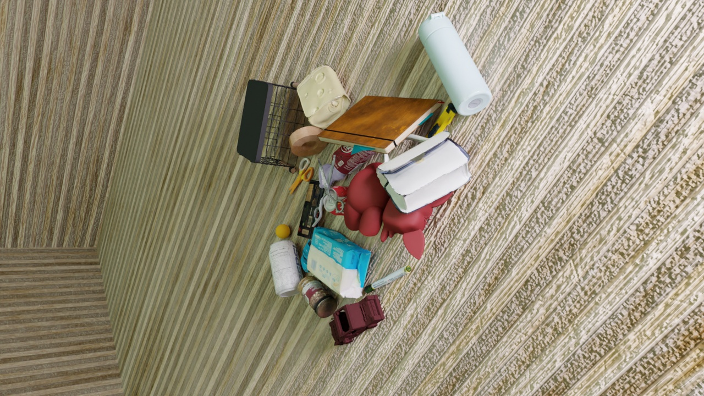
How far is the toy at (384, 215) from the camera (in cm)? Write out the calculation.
Edge pixels: (347, 187), (427, 222)
Real span ≈ 16.9 cm
Apparent span = √((427 − 347)² + (222 − 187)²) = 87 px
Focal length ≈ 500 px
Distance = focal length × real span ÷ apparent span = 500 × 16.9 ÷ 87 = 97.1 cm
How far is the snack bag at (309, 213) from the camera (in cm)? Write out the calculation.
Edge pixels: (319, 181), (306, 238)
Real span ≈ 14.9 cm
Apparent span = √((319 − 306)² + (238 − 181)²) = 58 px
Distance = focal length × real span ÷ apparent span = 500 × 14.9 ÷ 58 = 128.4 cm
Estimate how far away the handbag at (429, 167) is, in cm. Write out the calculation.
Edge pixels: (388, 193), (465, 151)
Real span ≈ 16.2 cm
Apparent span = √((465 − 388)² + (193 − 151)²) = 88 px
Distance = focal length × real span ÷ apparent span = 500 × 16.2 ÷ 88 = 92.0 cm
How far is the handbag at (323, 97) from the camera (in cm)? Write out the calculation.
Edge pixels: (308, 74), (335, 120)
Real span ≈ 13.1 cm
Apparent span = √((335 − 308)² + (120 − 74)²) = 53 px
Distance = focal length × real span ÷ apparent span = 500 × 13.1 ÷ 53 = 123.6 cm
